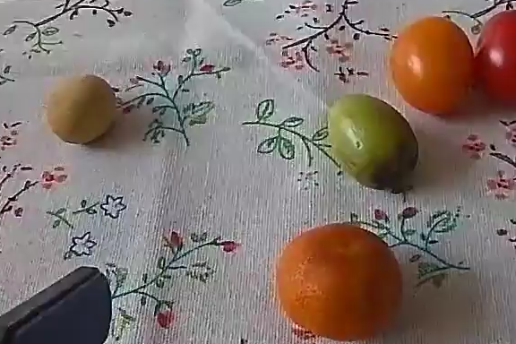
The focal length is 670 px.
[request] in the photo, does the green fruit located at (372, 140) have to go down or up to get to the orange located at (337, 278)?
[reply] Down.
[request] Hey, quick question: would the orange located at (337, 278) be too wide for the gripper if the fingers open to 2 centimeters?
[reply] Yep.
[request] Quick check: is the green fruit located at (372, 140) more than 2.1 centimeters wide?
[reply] Yep.
